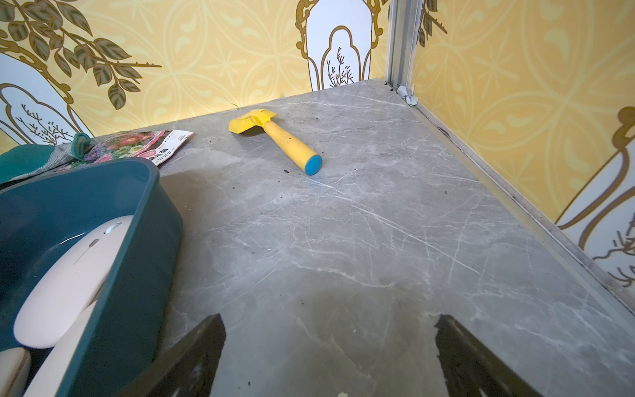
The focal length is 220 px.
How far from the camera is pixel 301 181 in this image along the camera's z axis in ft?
0.868

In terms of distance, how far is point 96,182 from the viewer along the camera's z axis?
0.695 ft

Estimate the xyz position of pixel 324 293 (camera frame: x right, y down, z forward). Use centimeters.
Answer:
(0.3, 6.9, 17.4)

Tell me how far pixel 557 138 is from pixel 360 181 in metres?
0.202

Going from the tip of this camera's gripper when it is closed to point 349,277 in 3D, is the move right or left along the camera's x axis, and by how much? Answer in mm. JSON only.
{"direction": "right", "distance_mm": 23}

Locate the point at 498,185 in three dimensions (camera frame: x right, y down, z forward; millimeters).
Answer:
(241, -17, 303)

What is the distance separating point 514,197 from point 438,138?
0.119 m

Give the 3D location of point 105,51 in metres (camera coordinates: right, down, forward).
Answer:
(-0.348, -0.222, 0.360)

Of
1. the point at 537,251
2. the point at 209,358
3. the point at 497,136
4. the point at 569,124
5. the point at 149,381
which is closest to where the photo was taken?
the point at 149,381

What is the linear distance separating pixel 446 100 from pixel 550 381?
0.358m

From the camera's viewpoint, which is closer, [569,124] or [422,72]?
[569,124]

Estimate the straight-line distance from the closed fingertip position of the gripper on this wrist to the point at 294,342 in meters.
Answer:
0.075

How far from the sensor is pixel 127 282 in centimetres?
13.6

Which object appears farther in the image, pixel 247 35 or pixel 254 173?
pixel 247 35

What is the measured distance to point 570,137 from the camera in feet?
0.715

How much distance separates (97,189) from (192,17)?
0.298 m

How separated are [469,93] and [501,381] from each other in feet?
1.194

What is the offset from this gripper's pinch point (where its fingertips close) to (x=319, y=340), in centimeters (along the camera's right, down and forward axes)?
(-0.2, 4.0, 5.8)

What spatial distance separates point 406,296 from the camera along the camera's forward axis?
0.167 m

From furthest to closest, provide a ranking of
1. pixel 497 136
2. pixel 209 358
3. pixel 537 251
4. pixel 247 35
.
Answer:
pixel 247 35
pixel 497 136
pixel 537 251
pixel 209 358

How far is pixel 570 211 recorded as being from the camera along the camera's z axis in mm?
231

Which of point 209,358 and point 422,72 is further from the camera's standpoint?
point 422,72

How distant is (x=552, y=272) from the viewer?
170mm

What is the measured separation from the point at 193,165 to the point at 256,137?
0.097m

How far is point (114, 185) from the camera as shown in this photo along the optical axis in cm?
21.7

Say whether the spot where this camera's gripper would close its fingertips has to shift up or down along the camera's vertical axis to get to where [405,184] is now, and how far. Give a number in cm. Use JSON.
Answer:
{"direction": "up", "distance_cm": 6.6}

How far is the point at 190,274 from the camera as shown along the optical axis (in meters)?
0.197
